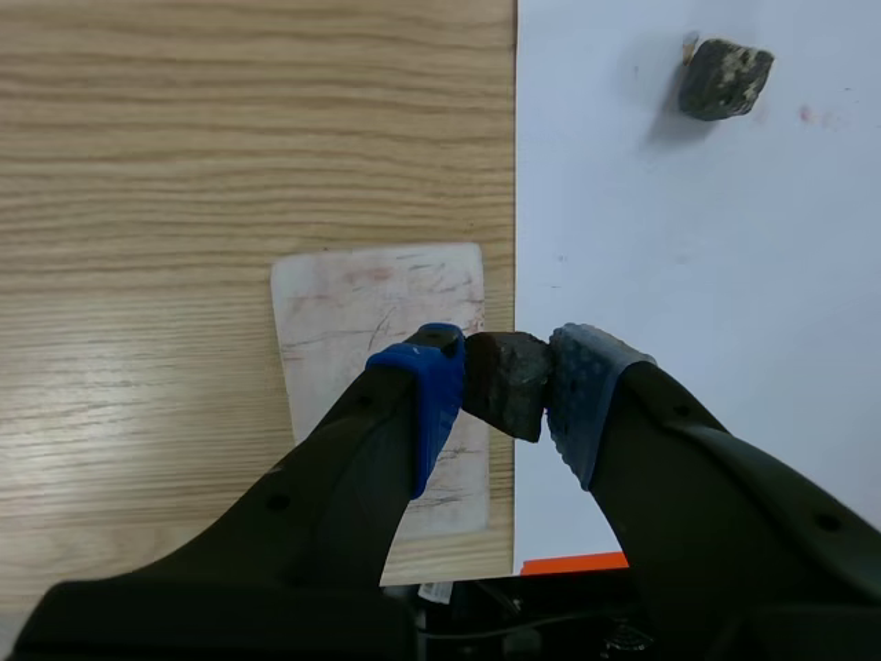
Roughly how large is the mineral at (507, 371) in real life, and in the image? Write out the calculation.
True size ≈ 2.7 cm
Opposite edges: (505, 433), (509, 332)
Apparent size = √((509 - 505)² + (433 - 332)²) = 101 px
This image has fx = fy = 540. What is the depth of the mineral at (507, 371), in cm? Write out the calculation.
Depth = focal length × true size / apparent size = 540 × 2.7 / 101 = 14.4 cm
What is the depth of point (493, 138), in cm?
15.8
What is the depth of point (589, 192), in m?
0.165
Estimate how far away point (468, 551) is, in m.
0.204
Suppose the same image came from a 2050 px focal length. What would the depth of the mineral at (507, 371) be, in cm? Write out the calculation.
Depth = focal length × true size / apparent size = 2050 × 2.7 / 101 = 54.8 cm
